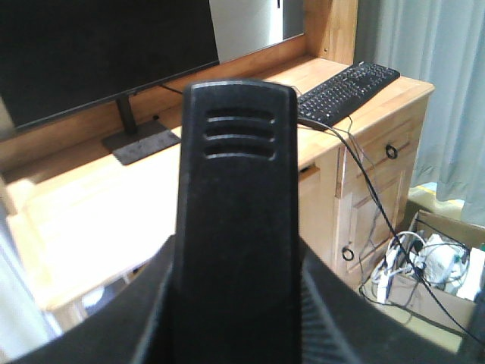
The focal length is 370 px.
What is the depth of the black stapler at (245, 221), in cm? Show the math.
Physical size ≈ 3.2 cm
Edges: (176, 221), (298, 221)
Size in pixels = 298 − 176 = 122 px
Distance from the camera = focal length × physical size / size in pixels = 370 × 3.2 / 122 = 9.7 cm
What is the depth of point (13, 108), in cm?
76.4
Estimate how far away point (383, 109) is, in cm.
101.0
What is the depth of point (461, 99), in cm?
140.9
